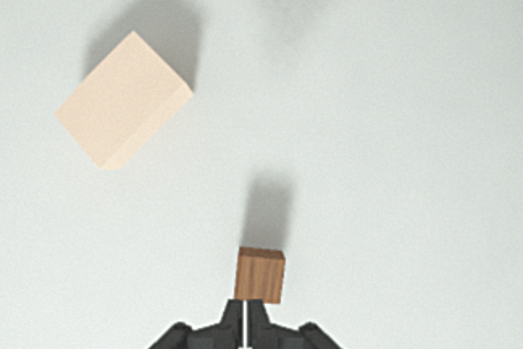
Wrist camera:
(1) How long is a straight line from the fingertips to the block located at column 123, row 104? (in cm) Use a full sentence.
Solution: From the fingertips, the distance to the block located at column 123, row 104 comes to 14.2 cm.
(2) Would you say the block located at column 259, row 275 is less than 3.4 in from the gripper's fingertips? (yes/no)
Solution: yes
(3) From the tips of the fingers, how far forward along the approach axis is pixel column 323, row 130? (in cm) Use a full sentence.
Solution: Pixel column 323, row 130 lies ahead of the gripper tips, along the gripper axis, by 9.4 cm.
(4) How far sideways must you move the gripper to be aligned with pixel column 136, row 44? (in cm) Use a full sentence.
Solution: The lateral offset of pixel column 136, row 44 from the gripper fingertips is 6.8 cm left.
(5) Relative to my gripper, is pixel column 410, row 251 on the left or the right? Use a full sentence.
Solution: Compared with the jaws, pixel column 410, row 251 is off to the right.
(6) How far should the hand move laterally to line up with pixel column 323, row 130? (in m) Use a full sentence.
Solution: The horizontal offset in the image from the tool tip to pixel column 323, row 130 is 0.054 m right.
